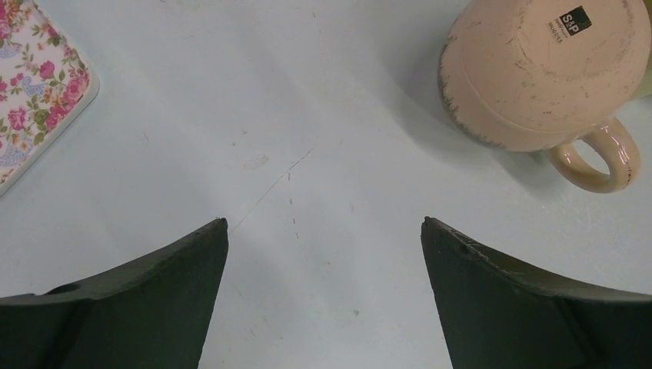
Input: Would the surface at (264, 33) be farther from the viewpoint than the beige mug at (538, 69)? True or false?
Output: True
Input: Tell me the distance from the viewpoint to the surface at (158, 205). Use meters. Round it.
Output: Roughly 0.27 m from the viewpoint.
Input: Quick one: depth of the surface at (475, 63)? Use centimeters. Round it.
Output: About 17 cm.
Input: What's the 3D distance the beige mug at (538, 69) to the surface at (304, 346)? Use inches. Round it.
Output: Somewhere around 9 in.
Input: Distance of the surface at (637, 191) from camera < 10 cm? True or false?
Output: False
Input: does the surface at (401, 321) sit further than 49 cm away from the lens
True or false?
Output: False
